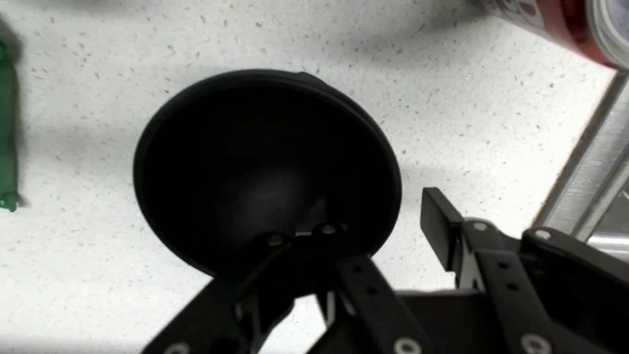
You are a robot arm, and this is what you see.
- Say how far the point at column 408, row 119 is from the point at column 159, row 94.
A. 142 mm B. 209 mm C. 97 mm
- A
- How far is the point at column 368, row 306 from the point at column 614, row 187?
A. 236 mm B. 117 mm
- A
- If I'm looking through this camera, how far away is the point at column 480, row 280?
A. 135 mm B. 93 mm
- B
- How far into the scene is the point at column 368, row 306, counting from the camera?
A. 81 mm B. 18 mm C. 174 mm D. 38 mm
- A
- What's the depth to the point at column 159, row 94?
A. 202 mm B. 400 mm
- A
